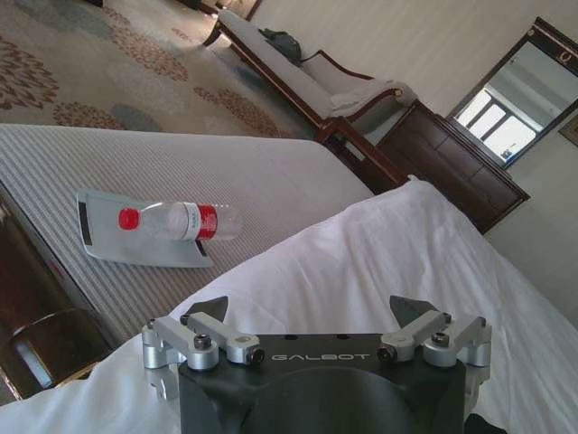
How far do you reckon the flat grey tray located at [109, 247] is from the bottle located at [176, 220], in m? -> 0.104 m
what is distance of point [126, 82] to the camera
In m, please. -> 1.909 m
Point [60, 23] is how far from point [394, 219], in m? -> 2.135 m
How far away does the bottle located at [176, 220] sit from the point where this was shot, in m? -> 0.556 m
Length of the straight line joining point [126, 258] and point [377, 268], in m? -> 0.379 m
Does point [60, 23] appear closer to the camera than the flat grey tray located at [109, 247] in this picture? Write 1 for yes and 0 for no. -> 0
